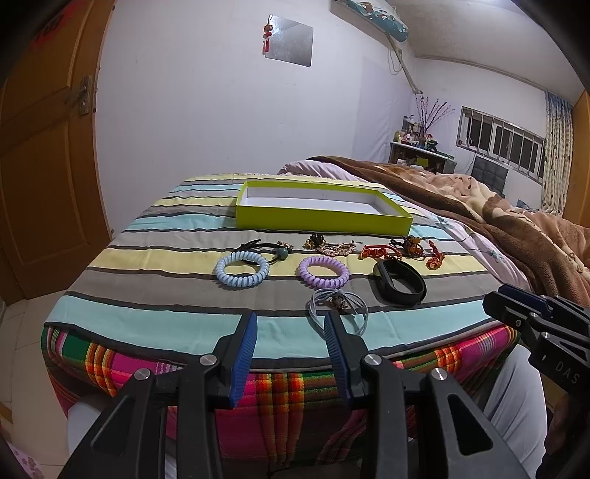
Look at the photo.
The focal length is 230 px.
What's the straight distance from pixel (325,214) over to pixel (380,160), in cm? Just the number.
Answer: 240.0
What's the straight distance from pixel (254,419) over to pixel (120,311), in cm? Just the number.
Answer: 14.9
What's the straight distance from pixel (142,366) over to pixel (273,266), in cm? Just the number.
Answer: 16.5
Is distance camera to pixel (273,266) smaller than 40 centimetres? Answer yes or no.
Answer: yes
Please tell me the depth of pixel (120,311) as seen from the camera. In cm, please. Just the number.
Answer: 15.8
